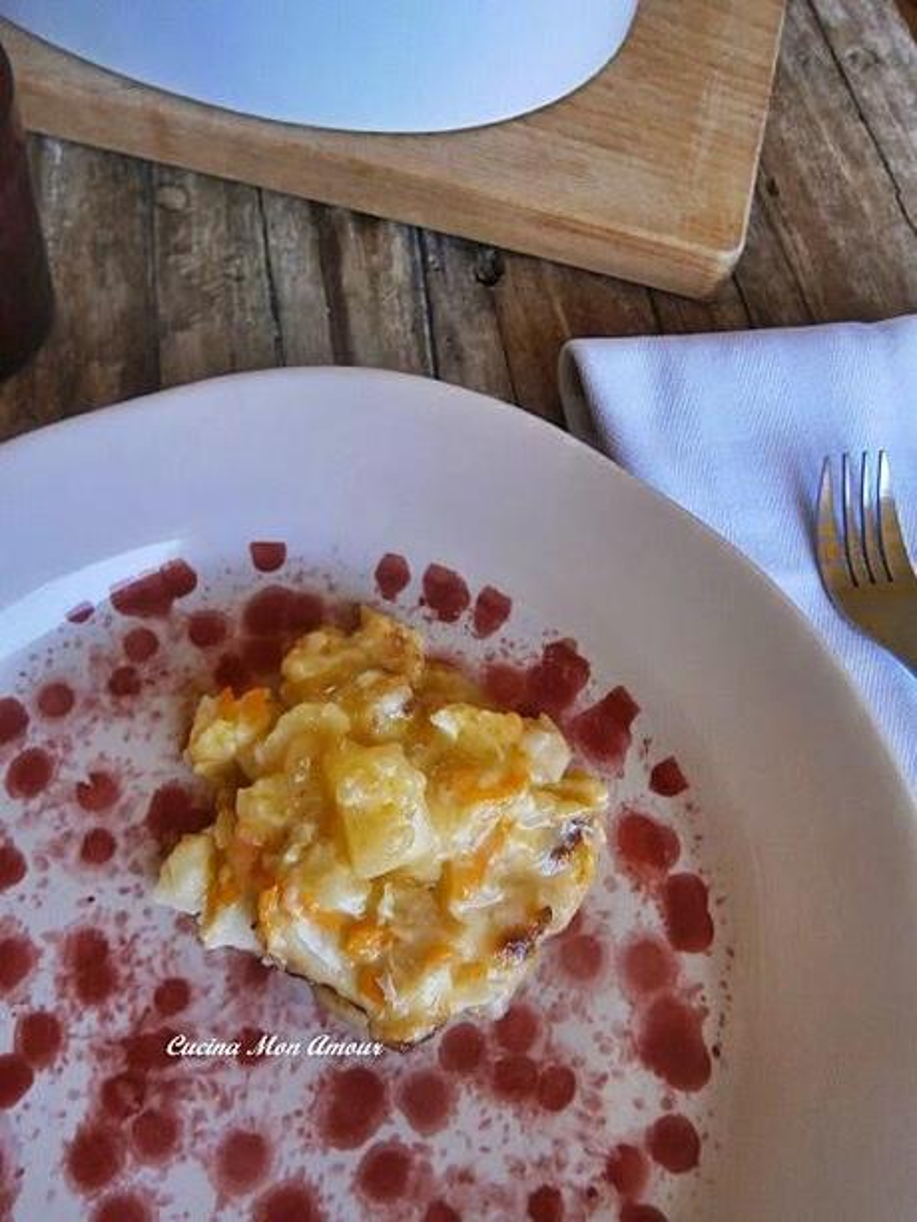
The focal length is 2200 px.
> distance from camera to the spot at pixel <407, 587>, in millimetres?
540 millimetres
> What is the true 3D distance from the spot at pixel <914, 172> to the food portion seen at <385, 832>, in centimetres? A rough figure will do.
32 centimetres
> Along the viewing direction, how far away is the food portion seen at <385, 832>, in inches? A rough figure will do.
19 inches
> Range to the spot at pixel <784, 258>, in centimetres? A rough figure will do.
66 centimetres
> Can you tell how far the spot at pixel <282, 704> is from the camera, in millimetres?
508 millimetres
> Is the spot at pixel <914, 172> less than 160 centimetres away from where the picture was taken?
Yes
